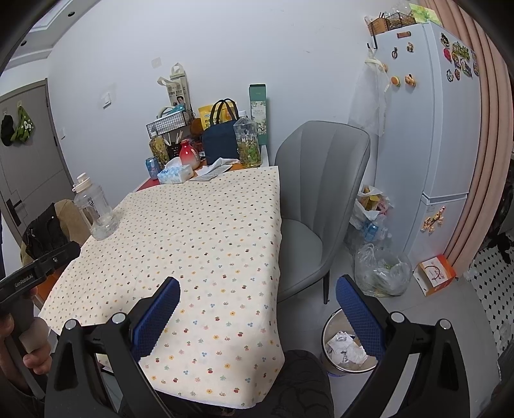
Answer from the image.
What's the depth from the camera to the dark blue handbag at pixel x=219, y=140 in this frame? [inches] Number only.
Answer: 31.2
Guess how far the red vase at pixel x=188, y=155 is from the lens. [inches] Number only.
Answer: 32.6
